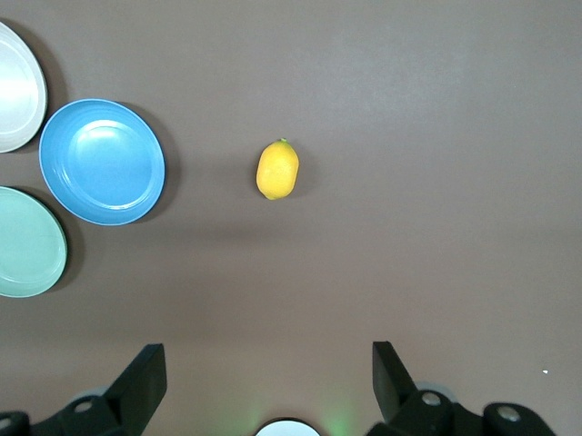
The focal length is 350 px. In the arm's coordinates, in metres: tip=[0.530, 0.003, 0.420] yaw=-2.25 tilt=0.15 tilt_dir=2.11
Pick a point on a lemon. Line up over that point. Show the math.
Lemon: at (277, 168)
Where the gripper would land: (297, 188)
Error right in the image ≈ -0.027 m
Error up in the image ≈ 0.040 m
Image right, in the arm's axes = (cos(yaw), sin(yaw)) = (cos(-2.25), sin(-2.25)) = (-0.628, -0.778)
Image up, in the arm's axes = (-sin(yaw), cos(yaw)) = (0.778, -0.628)
Move = error right × image right + error up × image up = -0.027 × (-0.628, -0.778) + 0.040 × (0.778, -0.628) = (0.048, -0.004) m
New position = tip + move = (0.530, 0.003) + (0.048, -0.004) = (0.578, -0.001) m
Distance to move = √(0.048² + (-0.004)²) = 0.048 m
Lined up already (within 0.02 m)? 0.048 ≥ 0.02, so no
